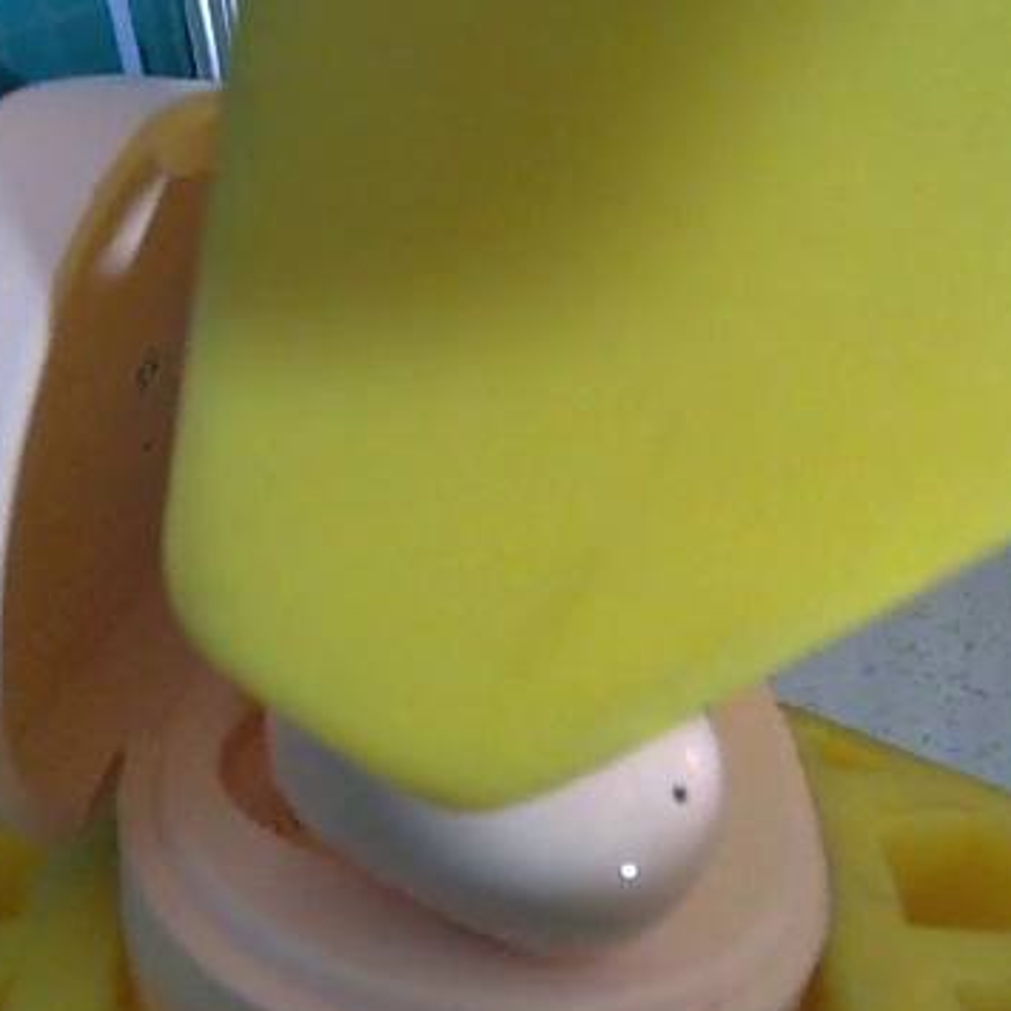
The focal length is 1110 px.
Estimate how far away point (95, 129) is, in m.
0.049
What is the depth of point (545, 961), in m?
0.048
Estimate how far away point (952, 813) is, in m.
0.064
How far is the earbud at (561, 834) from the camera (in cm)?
4.8
